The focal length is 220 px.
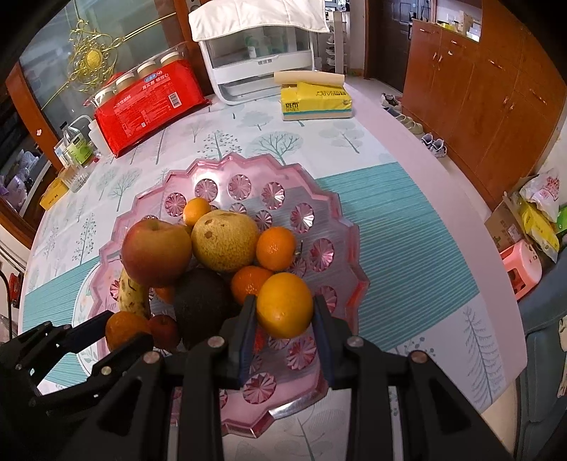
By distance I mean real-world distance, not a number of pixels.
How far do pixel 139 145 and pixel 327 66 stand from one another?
301.3 centimetres

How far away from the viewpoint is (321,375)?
11.8 cm

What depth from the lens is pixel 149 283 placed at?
0.16m

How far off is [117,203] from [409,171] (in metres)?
0.53

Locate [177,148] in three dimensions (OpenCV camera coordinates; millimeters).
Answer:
(-221, -198, 379)

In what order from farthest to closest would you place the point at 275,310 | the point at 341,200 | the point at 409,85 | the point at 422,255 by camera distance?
the point at 409,85, the point at 341,200, the point at 422,255, the point at 275,310

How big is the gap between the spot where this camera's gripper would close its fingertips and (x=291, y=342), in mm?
54

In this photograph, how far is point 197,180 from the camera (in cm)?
23.7

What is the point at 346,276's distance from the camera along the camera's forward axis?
0.509 ft

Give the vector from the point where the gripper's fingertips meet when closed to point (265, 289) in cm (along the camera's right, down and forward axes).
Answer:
(-1.1, -1.3, -1.9)

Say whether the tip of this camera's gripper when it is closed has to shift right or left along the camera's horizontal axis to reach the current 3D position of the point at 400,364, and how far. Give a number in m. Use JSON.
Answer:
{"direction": "right", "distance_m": 0.044}

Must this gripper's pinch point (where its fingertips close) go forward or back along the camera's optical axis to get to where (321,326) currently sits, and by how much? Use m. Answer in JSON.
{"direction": "back", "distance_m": 0.038}

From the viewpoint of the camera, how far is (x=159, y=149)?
15.55 inches

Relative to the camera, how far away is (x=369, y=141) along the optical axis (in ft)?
1.05

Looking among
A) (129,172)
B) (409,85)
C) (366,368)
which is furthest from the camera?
(409,85)

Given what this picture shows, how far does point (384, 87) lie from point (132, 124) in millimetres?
2950

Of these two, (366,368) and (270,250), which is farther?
(270,250)

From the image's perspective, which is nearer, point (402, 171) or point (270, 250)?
point (270, 250)

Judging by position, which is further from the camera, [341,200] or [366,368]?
[341,200]

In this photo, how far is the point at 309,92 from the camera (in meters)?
0.33

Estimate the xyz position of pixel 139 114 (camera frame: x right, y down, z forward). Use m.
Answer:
(-0.362, -0.323, 0.379)

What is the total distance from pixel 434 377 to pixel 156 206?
288 millimetres

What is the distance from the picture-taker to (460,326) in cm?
16.8

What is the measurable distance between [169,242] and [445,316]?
0.918 ft

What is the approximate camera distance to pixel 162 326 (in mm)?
156

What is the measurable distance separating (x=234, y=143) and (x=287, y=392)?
0.38 m

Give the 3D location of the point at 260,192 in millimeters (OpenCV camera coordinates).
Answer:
(-25, -56, 230)
